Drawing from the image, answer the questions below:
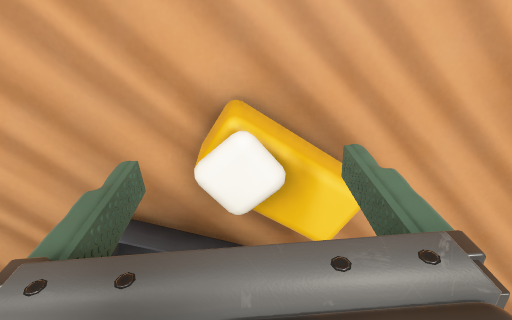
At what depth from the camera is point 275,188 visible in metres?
0.193

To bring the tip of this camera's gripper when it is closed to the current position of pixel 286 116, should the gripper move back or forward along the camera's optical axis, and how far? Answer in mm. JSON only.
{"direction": "forward", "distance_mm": 93}

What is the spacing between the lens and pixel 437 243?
7.3 cm

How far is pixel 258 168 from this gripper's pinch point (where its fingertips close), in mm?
23

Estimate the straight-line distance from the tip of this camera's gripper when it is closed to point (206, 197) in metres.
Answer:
0.137

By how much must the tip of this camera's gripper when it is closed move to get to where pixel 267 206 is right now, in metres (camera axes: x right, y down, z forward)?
(0.016, 0.031, 0.061)

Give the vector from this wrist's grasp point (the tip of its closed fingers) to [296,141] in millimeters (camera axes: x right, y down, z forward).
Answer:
(40, -19, 71)

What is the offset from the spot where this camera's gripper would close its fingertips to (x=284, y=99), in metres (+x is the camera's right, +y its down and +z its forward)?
(0.032, -0.056, 0.086)

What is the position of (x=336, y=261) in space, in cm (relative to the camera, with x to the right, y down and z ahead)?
(1.9, 2.4, 6.9)

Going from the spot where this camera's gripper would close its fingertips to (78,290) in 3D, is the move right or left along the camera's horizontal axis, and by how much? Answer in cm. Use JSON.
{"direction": "left", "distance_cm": 3.3}

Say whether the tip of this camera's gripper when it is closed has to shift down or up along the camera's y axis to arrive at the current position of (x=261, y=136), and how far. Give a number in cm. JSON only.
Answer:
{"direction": "up", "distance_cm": 2.1}

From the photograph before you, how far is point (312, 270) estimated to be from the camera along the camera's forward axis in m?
0.068

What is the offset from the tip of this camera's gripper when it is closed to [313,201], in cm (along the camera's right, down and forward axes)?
(5.1, 2.7, 6.1)

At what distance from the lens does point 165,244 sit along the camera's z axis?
279mm

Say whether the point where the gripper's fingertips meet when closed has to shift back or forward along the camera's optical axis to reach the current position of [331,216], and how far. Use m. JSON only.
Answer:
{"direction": "forward", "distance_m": 0.068}

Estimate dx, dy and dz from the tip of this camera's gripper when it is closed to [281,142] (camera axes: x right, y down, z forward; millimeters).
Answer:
(26, -17, 46)

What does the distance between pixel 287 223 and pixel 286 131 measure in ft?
0.243

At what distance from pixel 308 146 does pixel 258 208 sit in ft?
0.218

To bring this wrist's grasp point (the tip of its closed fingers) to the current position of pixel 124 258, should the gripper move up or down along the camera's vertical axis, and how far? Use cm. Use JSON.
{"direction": "down", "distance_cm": 2.0}

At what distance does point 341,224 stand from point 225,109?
5.09 inches
